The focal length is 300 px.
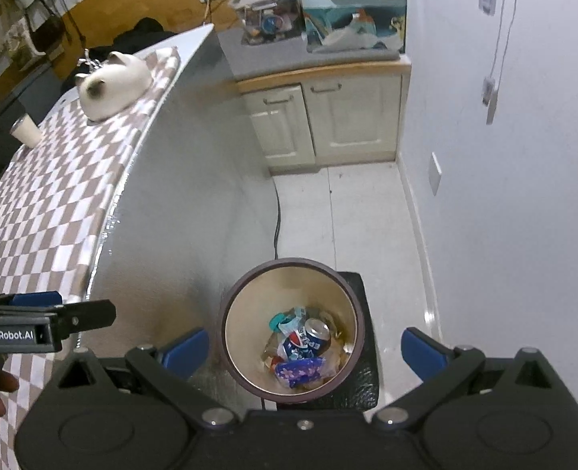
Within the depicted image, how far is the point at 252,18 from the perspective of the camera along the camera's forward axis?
889 mm

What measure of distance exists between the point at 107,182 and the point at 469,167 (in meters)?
0.67

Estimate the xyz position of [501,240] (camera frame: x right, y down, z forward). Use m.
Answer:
(0.376, 0.003, 0.432)

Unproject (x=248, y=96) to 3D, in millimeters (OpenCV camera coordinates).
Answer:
(-144, -482, 948)

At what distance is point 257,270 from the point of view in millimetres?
526

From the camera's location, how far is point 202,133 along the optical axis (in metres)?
0.62

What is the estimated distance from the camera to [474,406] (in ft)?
0.16

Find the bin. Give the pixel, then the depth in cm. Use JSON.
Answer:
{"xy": [350, 297], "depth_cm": 47.6}

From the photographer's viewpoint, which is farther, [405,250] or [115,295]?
[405,250]

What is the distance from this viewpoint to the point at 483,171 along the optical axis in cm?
47.4

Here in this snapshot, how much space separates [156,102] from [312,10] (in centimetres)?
59.9

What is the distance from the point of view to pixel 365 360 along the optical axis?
664mm

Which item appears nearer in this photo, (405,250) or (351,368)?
(351,368)

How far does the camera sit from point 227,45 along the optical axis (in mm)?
1057

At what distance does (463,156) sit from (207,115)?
0.59 m

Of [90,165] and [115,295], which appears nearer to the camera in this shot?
[115,295]

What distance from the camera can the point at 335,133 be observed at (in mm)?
1117

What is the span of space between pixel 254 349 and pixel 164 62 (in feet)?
2.16
